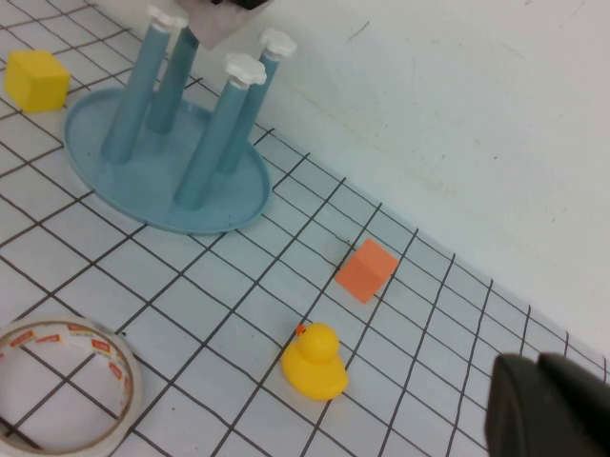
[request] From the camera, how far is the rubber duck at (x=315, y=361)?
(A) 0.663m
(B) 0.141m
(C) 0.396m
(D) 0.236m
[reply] C
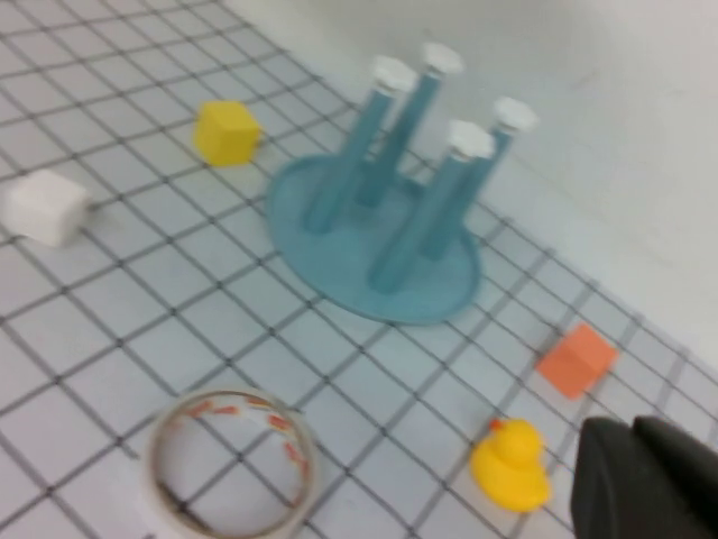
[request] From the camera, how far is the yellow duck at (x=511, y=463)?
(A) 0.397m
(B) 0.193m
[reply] A
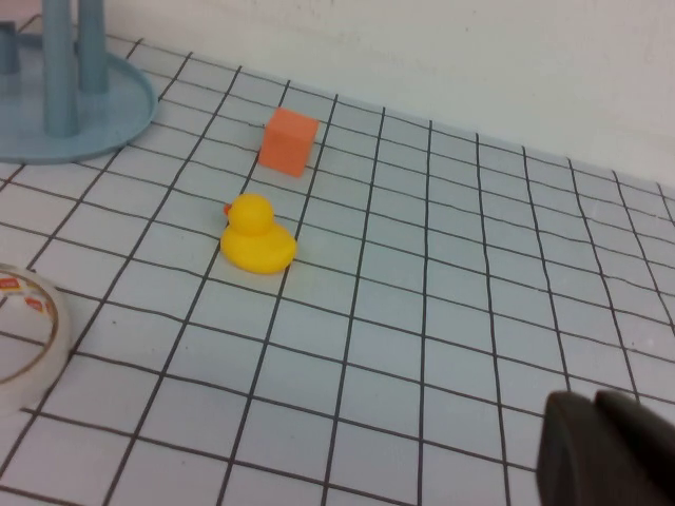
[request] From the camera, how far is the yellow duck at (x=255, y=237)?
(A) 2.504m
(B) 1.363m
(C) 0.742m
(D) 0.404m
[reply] D
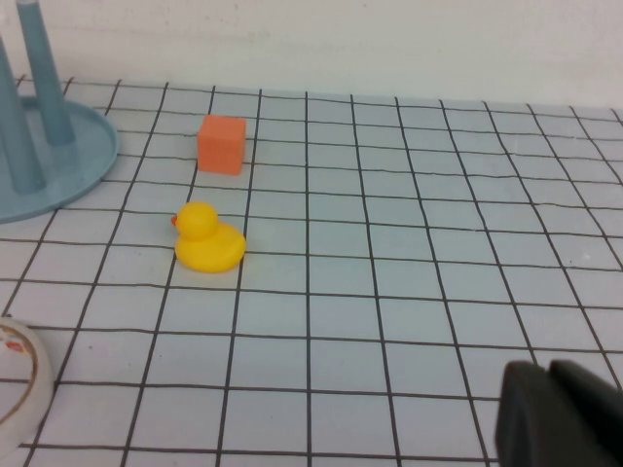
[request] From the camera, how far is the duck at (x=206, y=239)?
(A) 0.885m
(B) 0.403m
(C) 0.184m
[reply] B
